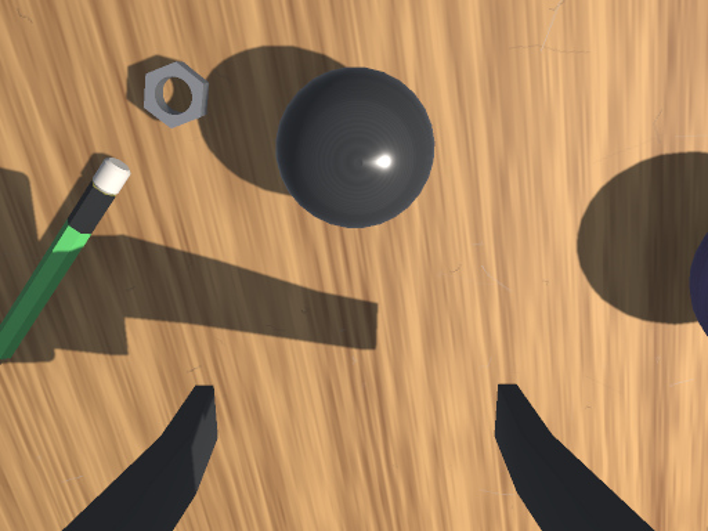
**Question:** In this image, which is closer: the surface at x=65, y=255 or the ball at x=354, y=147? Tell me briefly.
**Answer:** The ball at x=354, y=147 is closer to the camera.

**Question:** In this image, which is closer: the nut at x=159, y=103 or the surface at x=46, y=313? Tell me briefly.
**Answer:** The nut at x=159, y=103 is closer to the camera.

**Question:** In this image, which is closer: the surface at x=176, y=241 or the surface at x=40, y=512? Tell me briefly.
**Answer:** The surface at x=176, y=241 is closer to the camera.

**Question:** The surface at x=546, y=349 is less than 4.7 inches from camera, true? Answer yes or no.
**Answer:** No.

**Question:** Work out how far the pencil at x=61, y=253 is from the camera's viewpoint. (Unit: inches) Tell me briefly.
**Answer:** Estimated at 7.3 inches.

